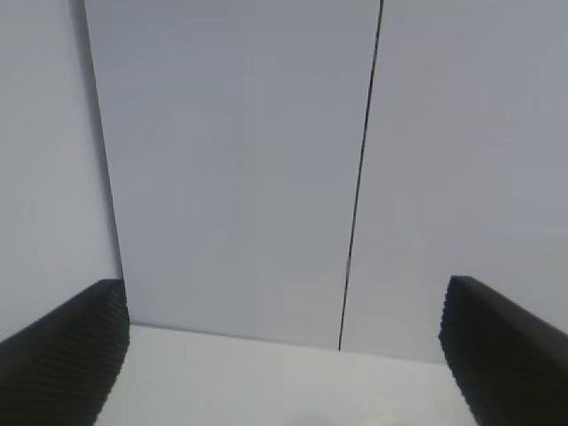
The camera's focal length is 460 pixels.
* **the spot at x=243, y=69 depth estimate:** 557 millimeters.
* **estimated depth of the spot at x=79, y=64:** 584 millimeters.
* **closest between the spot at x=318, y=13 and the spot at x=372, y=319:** The spot at x=318, y=13.
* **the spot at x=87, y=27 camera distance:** 578 millimeters.
